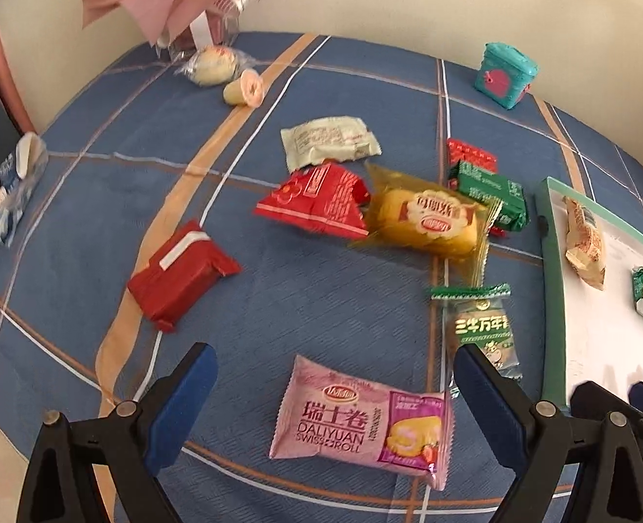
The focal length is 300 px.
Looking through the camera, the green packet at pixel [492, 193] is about 21.1 cm away.
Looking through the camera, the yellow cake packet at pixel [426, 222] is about 18.7 cm away.
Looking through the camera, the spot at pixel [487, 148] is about 29.0 cm away.
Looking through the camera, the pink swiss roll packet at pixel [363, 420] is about 13.9 cm away.
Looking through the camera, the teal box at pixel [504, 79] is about 31.5 cm away.
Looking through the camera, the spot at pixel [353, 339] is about 19.4 cm away.
